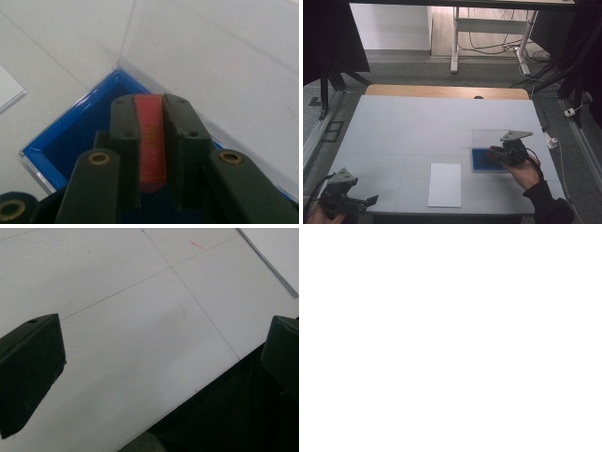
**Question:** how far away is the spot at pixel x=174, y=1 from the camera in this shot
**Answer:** Roughly 0.233 m.

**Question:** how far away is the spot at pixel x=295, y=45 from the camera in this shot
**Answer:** Roughly 0.214 m.

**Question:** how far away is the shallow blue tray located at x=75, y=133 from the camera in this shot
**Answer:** Roughly 0.155 m.

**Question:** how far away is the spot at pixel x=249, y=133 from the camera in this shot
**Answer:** Roughly 0.178 m.

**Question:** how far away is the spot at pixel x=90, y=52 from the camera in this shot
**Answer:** Roughly 0.204 m.

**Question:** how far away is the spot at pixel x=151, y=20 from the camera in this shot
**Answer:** Roughly 0.222 m.

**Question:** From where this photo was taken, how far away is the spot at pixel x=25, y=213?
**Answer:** Roughly 0.055 m.

